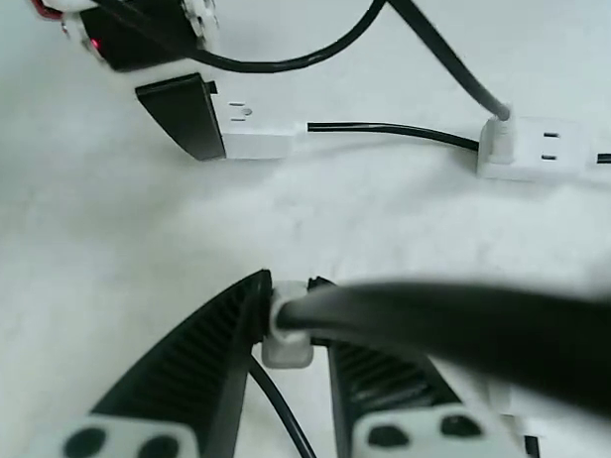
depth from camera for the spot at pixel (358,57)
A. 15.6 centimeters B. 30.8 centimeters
B
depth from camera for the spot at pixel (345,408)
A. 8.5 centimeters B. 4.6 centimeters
A
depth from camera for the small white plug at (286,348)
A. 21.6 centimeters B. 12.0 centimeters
B
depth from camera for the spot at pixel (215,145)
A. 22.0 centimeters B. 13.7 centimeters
A
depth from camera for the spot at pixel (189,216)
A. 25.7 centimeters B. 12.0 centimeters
A
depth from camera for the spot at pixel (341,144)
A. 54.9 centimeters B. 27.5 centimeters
B
